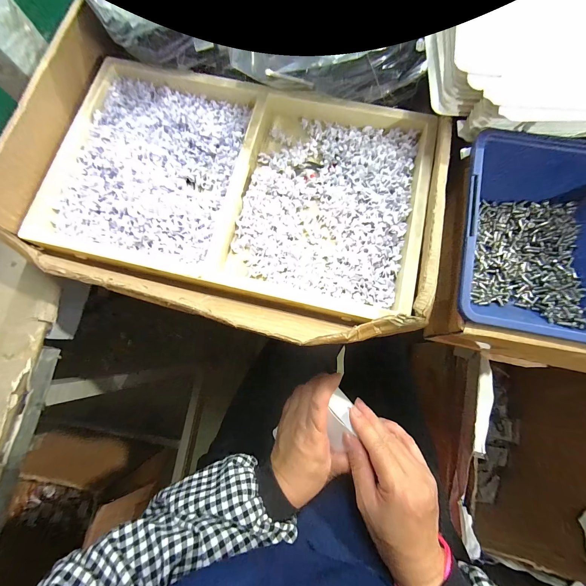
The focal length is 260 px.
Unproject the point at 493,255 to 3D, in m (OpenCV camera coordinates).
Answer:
(0.171, -0.032, 0.222)

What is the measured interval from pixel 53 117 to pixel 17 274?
0.14 m

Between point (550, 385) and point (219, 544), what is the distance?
878mm

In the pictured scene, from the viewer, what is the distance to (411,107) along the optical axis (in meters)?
0.24

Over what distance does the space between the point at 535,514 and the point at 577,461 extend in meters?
0.19

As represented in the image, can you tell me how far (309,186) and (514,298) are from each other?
7.73 inches

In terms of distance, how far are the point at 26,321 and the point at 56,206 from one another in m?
0.10

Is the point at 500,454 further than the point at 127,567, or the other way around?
the point at 500,454

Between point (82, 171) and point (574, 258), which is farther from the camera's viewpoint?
point (82, 171)

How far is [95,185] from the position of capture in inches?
8.93

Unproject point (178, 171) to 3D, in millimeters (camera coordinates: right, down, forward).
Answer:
(-104, -110, 235)

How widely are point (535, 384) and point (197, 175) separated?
3.230 feet

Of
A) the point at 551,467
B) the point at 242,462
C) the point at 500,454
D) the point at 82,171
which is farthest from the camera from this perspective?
the point at 500,454

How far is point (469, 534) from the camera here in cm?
49.5

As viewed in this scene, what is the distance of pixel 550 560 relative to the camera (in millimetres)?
591

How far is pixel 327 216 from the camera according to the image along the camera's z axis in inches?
9.17

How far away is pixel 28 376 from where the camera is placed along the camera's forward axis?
224 mm

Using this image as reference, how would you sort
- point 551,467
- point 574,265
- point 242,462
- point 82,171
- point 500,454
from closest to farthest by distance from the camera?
point 574,265, point 82,171, point 242,462, point 551,467, point 500,454

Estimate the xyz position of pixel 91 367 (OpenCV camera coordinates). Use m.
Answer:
(-0.739, 0.273, 0.956)

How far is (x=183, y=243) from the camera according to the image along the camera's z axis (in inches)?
8.81

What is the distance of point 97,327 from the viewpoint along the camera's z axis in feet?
3.18

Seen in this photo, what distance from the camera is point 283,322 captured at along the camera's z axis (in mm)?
206

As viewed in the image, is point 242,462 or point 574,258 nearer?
point 574,258
